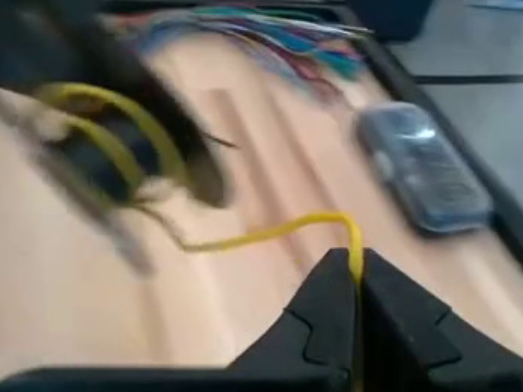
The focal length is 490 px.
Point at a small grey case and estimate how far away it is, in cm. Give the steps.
Location: (424, 168)
Edges: (371, 106), (465, 231)
Span in the image = √((465 − 371)² + (231 − 106)²) = 156 px
Real span ≈ 15.2 cm
Depth = focal length × real span ÷ span in the image = 490 × 15.2 ÷ 156 = 47.7 cm
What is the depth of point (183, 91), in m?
0.480
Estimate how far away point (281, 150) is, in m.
0.457
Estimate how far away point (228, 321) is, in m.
0.328
